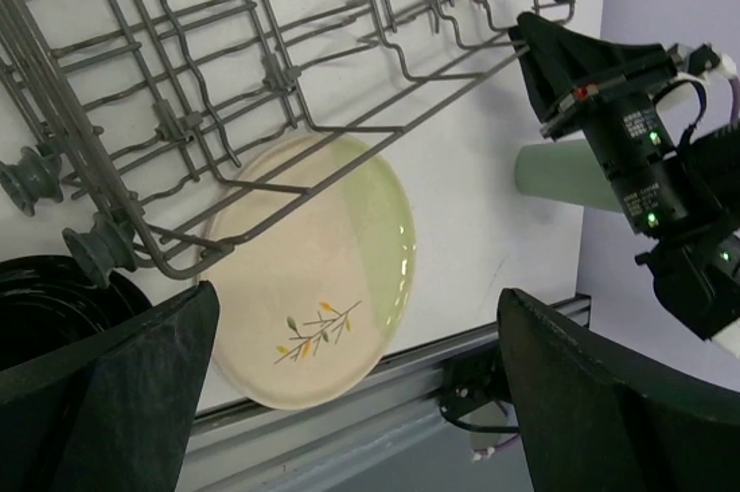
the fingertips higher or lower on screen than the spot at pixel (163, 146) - lower
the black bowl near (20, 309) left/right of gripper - left
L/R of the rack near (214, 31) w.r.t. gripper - left
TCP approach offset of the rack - 22.4 centimetres
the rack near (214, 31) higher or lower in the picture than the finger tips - higher
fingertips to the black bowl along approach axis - 4.4 centimetres
